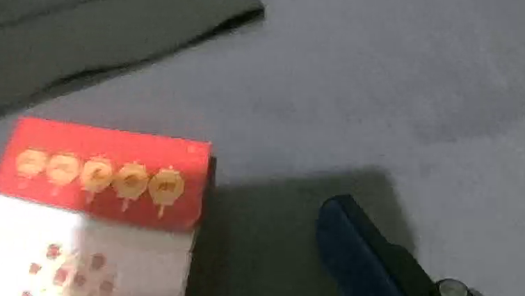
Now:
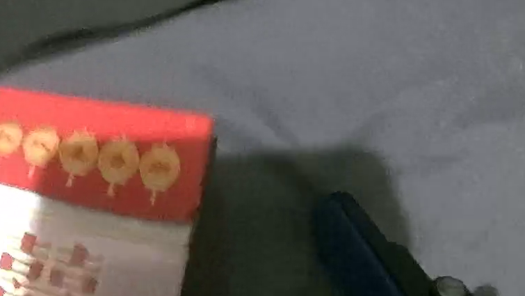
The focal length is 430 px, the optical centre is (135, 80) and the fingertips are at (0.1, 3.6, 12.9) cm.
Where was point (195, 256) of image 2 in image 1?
[198, 262]
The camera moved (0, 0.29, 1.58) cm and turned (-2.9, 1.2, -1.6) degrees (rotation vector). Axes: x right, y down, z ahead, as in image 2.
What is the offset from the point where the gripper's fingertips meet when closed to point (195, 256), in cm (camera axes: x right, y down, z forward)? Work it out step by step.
Same point in image 1: (198, 262)
Lens distortion: too large to triangulate
Depth ≈ 9.8 cm
Right of the camera ≈ 1.5 cm
Down from the camera ≈ 4.3 cm
Offset = (right, down, depth) - fingertips = (1.5, 4.3, 9.8) - (0.1, 3.6, 12.9) = (1.4, 0.7, -3.1) cm
Between the fingers? maybe
